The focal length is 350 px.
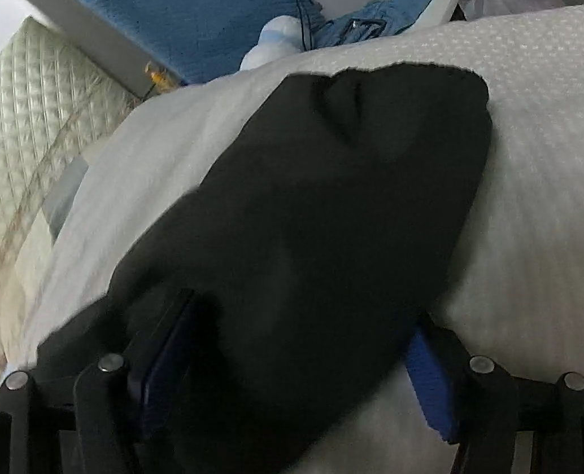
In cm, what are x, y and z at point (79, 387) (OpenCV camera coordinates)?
(-4.9, 3.6, 6.5)

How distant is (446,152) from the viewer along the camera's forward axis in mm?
113

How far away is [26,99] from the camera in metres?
0.720

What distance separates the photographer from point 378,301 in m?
0.100

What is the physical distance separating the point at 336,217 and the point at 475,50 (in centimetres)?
12.5

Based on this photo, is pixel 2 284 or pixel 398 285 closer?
pixel 398 285

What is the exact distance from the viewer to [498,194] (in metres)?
0.102

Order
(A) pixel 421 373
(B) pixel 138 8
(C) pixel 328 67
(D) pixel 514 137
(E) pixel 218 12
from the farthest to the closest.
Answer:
(E) pixel 218 12, (B) pixel 138 8, (C) pixel 328 67, (D) pixel 514 137, (A) pixel 421 373

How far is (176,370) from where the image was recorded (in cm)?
8.8

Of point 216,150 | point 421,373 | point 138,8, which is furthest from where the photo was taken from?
point 138,8

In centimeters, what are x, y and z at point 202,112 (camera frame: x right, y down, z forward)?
(-9.0, -12.3, 32.2)

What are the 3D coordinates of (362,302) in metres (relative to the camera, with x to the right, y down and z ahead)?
(0.021, 0.020, 0.100)

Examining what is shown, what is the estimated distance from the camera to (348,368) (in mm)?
98

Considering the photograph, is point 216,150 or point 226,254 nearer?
point 226,254

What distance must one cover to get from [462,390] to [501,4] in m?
1.099

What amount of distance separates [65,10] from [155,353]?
1153mm

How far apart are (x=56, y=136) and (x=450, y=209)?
1.048m

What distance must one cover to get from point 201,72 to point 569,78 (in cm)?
64.4

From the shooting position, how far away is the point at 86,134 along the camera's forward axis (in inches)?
33.65

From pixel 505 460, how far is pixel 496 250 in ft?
0.219

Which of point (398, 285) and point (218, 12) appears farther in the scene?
point (218, 12)

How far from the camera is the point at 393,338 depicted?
0.099 metres

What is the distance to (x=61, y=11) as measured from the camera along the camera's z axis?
708mm
